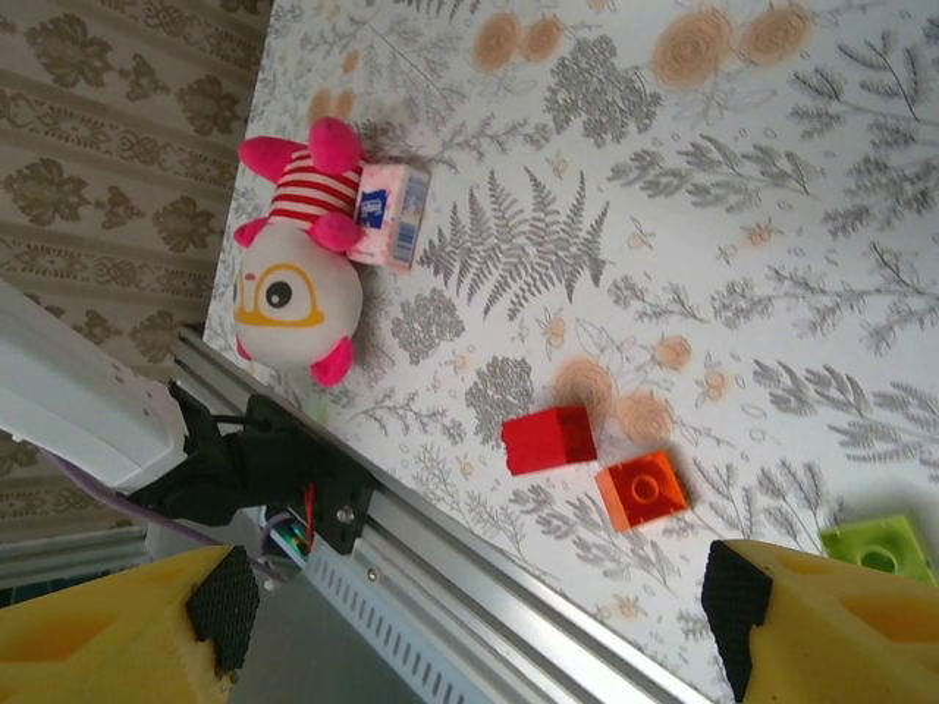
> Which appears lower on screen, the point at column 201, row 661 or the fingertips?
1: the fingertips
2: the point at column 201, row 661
2
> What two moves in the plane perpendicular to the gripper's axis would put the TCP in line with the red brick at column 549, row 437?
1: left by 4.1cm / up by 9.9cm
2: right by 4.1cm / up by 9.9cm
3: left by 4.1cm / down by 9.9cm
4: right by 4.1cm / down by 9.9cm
4
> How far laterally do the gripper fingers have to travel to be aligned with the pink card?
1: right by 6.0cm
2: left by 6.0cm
2
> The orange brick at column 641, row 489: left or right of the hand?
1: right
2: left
1
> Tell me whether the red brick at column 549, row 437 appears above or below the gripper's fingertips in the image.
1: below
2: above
2
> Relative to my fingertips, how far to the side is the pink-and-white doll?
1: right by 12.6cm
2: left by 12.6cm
2
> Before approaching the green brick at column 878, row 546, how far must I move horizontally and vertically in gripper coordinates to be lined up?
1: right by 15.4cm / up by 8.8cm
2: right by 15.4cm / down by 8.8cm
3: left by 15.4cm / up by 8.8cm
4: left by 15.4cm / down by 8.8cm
2
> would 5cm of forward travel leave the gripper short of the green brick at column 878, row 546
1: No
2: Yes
2
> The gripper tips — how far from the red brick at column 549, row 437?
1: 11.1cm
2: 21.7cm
2
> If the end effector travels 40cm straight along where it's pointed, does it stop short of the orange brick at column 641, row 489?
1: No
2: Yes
1
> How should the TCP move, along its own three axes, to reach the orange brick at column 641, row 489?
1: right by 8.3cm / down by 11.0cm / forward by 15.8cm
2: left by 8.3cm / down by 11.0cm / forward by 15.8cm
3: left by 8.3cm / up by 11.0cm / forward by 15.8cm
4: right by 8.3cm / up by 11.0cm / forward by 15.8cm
1
